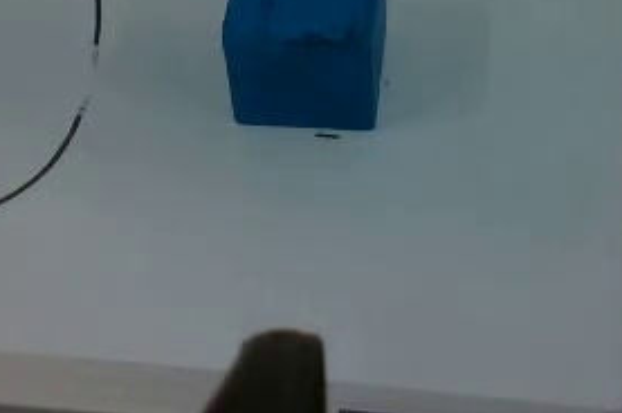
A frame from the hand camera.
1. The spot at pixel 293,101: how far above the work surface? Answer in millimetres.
22 mm.
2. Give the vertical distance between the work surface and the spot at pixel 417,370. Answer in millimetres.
0 mm.
